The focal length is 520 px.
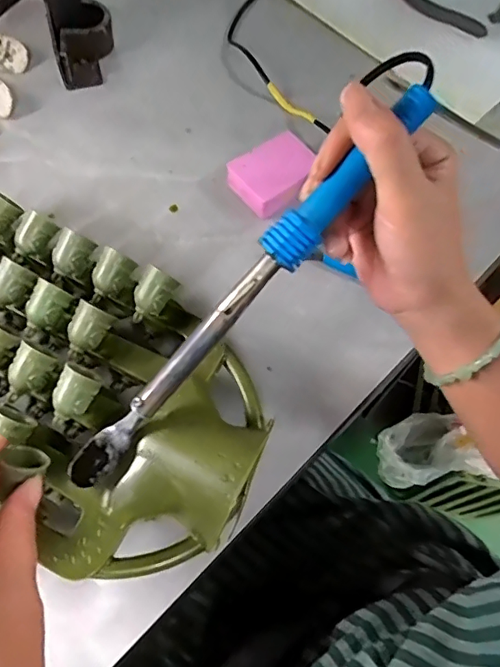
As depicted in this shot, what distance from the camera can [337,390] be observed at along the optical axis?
0.401 m

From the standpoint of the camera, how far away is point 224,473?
0.293 meters

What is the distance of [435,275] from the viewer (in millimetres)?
279

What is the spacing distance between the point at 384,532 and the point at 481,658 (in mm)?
174

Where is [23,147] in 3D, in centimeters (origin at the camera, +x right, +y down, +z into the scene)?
(-21.8, -17.9, 49.7)

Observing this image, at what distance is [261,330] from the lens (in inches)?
16.37

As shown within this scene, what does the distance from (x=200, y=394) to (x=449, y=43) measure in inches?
20.59

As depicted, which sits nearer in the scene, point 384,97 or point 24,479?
point 24,479

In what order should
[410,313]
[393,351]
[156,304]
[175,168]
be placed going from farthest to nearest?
1. [175,168]
2. [393,351]
3. [156,304]
4. [410,313]

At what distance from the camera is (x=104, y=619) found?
32.8 cm

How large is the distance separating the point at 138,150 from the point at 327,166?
297 mm

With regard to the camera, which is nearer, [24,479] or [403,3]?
[24,479]

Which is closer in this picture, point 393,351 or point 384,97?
point 393,351

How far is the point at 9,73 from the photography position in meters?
0.539

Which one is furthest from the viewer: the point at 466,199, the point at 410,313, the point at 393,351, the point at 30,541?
the point at 466,199

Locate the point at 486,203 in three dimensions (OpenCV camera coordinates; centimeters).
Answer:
(28.6, -15.7, 62.3)

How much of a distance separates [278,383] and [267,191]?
16.8 centimetres

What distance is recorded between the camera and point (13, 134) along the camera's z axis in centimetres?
50.3

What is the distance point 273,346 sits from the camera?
1.350 ft

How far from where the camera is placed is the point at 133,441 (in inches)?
12.26

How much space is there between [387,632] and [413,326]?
21.5 centimetres

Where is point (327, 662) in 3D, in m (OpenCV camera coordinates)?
(0.052, 0.221, 0.347)

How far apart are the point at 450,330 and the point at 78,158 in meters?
0.380
